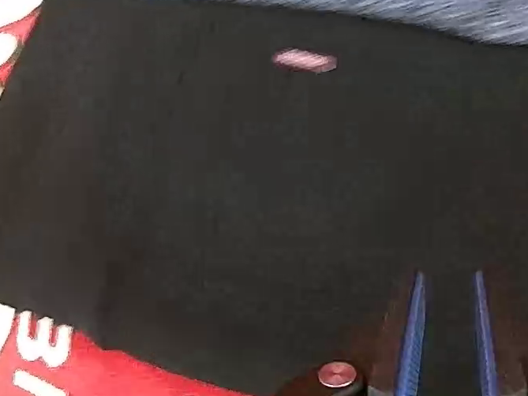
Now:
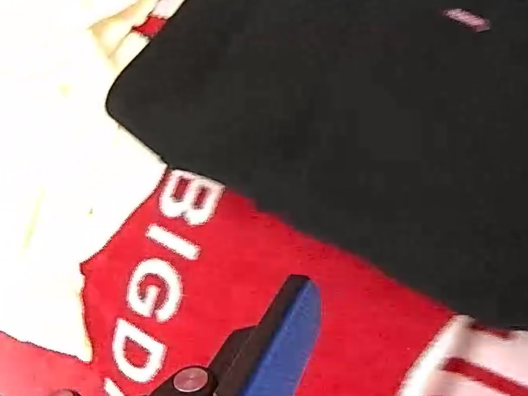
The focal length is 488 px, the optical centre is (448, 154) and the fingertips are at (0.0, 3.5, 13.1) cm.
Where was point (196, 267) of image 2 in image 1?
out of view
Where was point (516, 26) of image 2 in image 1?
[368, 56]
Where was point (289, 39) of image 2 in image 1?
[101, 128]
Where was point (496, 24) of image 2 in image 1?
[342, 58]
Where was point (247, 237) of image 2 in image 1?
[106, 376]
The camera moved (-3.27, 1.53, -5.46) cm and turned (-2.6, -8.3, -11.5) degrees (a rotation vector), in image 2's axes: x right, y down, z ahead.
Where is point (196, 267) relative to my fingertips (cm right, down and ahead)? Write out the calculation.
Match in image 1: out of view, so can't triangulate
Depth ≈ 22.6 cm
Right of the camera ≈ -13.2 cm
Down from the camera ≈ 5.9 cm
Offset = (right, down, depth) - fingertips = (-13.2, 5.9, 22.6) - (0.0, 3.5, 13.1) = (-13.2, 2.4, 9.5) cm
Would the fingertips close on that exact spot? no
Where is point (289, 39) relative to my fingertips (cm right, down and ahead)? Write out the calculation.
Match in image 1: (101, 128)
Lens distortion: too large to triangulate
Depth ≈ 23.3 cm
Right of the camera ≈ -8.1 cm
Down from the camera ≈ -5.8 cm
Offset = (right, down, depth) - fingertips = (-8.1, -5.8, 23.3) - (0.0, 3.5, 13.1) = (-8.1, -9.3, 10.2) cm
Would the fingertips close on that exact spot? no
